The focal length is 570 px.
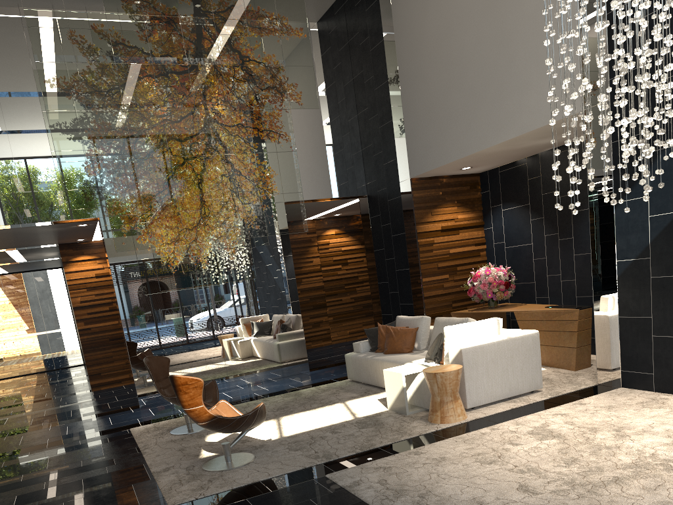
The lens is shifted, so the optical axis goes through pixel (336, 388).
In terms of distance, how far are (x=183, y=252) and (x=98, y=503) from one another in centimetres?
410

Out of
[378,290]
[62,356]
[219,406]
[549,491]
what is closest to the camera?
[549,491]

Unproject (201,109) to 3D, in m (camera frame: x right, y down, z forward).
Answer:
(-1.80, -3.72, 7.55)

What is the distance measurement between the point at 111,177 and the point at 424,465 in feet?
18.3

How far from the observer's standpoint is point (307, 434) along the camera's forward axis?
5782 millimetres

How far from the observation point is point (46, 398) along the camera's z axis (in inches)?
429

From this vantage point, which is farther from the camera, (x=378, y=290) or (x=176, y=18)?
(x=378, y=290)

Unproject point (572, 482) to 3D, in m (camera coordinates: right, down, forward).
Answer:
(1.56, 0.62, 3.75)

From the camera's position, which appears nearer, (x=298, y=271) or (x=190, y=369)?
(x=190, y=369)

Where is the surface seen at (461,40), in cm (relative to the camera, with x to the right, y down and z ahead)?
(153, -426, 693)

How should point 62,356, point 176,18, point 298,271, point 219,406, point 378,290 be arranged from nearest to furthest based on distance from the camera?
1. point 219,406
2. point 176,18
3. point 378,290
4. point 298,271
5. point 62,356

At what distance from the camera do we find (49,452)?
21.7 feet

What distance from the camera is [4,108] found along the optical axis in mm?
7397

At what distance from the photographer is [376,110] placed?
8.92m

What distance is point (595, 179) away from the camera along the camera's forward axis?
5671mm

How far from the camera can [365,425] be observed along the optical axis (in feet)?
19.2

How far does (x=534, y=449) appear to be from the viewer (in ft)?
14.6

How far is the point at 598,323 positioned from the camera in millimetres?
5995

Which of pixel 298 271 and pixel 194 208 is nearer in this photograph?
pixel 194 208

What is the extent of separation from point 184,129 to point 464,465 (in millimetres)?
5913

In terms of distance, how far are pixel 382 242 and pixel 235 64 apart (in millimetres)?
3465

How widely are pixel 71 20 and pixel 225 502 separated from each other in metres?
6.30

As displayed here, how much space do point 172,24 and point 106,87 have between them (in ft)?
4.01
